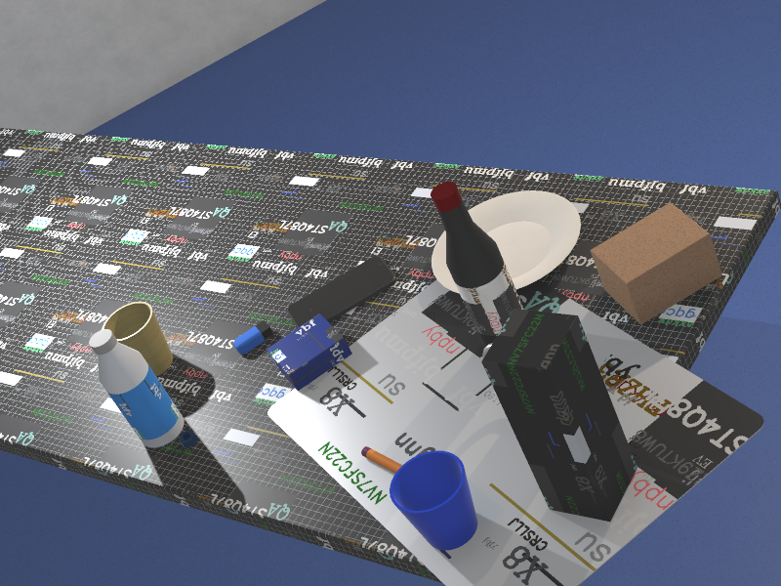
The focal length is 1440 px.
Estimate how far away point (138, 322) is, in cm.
189.6
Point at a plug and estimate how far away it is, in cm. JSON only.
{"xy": [253, 338], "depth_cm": 184.2}
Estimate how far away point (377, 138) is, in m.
3.490
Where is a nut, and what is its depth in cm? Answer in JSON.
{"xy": [187, 439], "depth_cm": 176.5}
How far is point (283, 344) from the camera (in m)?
1.785
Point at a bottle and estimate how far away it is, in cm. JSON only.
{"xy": [136, 391], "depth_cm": 171.9}
